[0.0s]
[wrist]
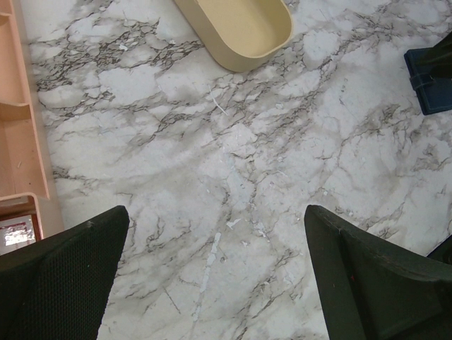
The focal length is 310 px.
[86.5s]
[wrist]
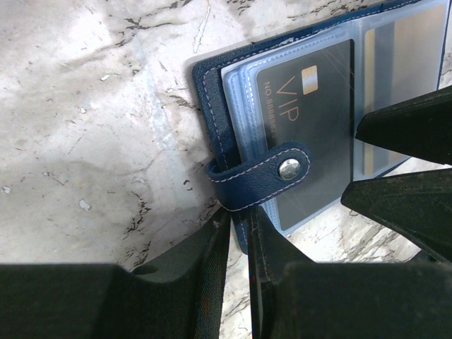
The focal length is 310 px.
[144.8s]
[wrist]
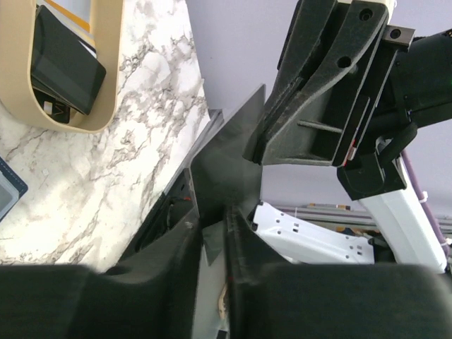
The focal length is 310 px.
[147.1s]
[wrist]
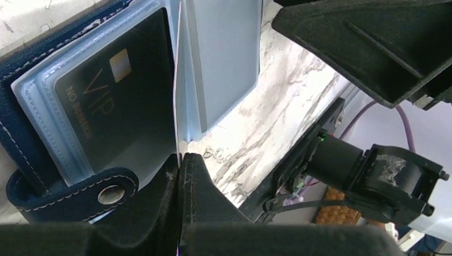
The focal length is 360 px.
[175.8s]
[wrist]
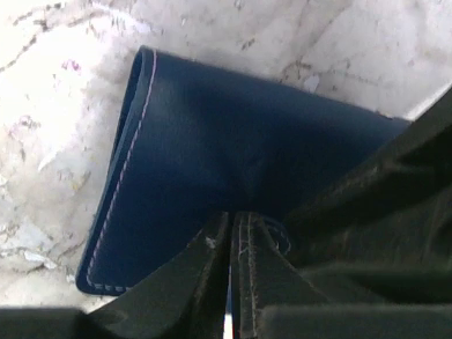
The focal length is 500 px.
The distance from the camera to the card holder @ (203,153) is 0.14 metres.
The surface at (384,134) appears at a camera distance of 0.16 metres.
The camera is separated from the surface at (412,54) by 0.18 metres.
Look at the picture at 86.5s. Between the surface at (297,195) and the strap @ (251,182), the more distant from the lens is the surface at (297,195).
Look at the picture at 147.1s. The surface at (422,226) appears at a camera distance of 0.41 metres.
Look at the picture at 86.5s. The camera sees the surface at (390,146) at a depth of 0.16 metres.
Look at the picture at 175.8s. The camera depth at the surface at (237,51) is 0.15 metres.
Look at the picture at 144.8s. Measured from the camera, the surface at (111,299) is 0.04 metres away.
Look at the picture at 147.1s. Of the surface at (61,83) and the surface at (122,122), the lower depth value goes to the surface at (61,83).
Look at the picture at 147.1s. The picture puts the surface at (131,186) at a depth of 0.13 metres.
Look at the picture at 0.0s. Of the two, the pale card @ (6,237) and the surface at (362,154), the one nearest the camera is the pale card @ (6,237).
